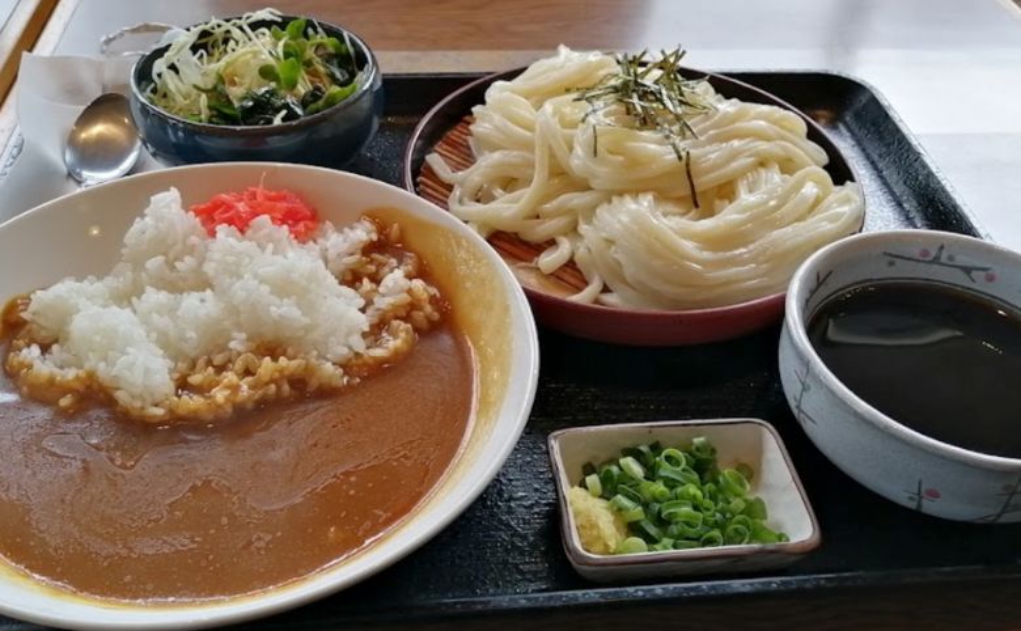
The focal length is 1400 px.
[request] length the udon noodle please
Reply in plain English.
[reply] In real life, the udon noodle is about 7.8 inches long.
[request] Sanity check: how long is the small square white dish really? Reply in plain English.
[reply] Taking its longest dimension, the small square white dish measures about 3.9 inches.
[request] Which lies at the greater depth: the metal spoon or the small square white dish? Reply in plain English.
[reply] Of the metal spoon and the small square white dish, the one with the larger depth is the metal spoon.
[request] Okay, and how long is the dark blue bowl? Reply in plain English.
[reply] The physical length of the dark blue bowl comes to roughly 4.5 inches.
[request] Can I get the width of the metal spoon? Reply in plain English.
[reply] The estimated width of the metal spoon is 1.4 inches.
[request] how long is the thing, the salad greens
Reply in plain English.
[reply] A ruler laid along the salad greens would read about 4.0 inches.
